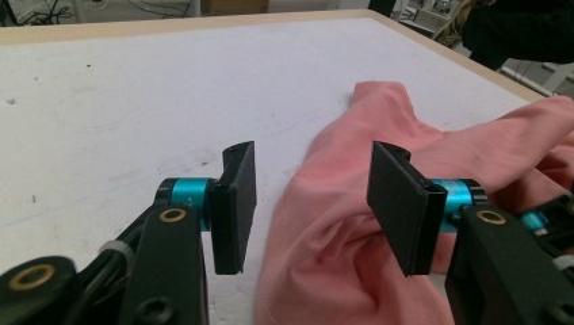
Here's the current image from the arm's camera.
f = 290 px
Could you estimate how far the spot at pixel x=145, y=35 is from the camera in inches? Number only.

12.7

Could you estimate how far the spot at pixel x=294, y=115 is from the camera in inches? Number only.

10.5

Could you estimate how far the spot at pixel x=310, y=79 is from the camera in inches? Number only.

12.6

Could you estimate how far the spot at pixel x=383, y=218 is from the camera in inches? Number only.

3.8

Could you estimate how far the spot at pixel x=298, y=126 is from the camera in inches? Number only.

10.0

